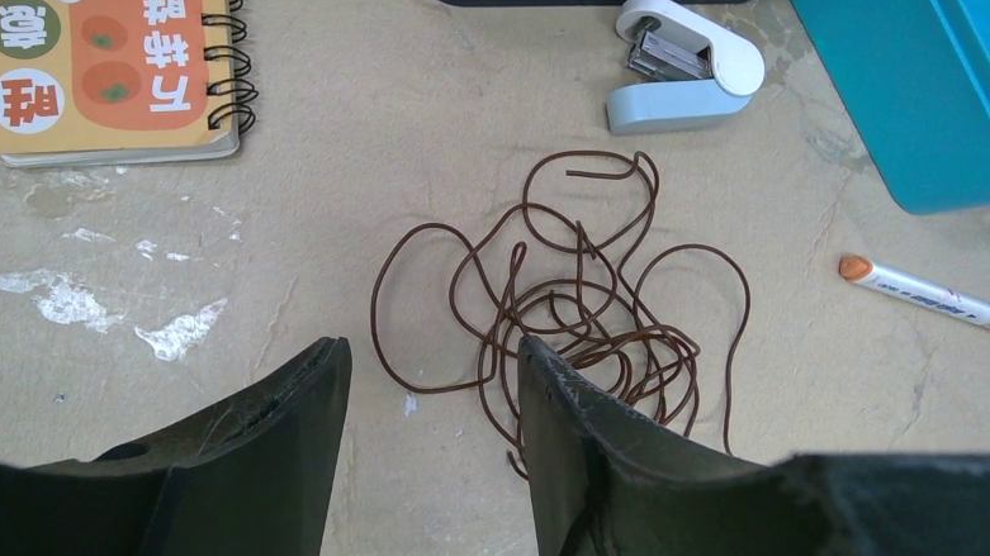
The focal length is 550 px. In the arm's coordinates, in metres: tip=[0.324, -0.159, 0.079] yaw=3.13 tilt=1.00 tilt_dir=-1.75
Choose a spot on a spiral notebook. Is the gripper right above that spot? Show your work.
Spiral notebook: at (110, 62)
Spot straight below the gripper: (397, 346)
Error right in the image: about -0.103 m
Error up in the image: about 0.096 m
Image right, in the arm's axes = (cos(yaw), sin(yaw)) = (cos(3.13), sin(3.13)) = (-1.000, 0.012)
Image up, in the arm's axes = (-sin(yaw), cos(yaw)) = (-0.012, -1.000)
Move = error right * image right + error up * image up = -0.103 * (-1.000, 0.012) + 0.096 * (-0.012, -1.000) = (0.102, -0.097) m
New position = tip + move = (0.324, -0.159) + (0.102, -0.097) = (0.426, -0.256) m
Distance to move = sqrt(0.102^2 + (-0.097)^2) = 0.141 m
Lined up (within 0.02 m)? 0.141 >= 0.02, so no
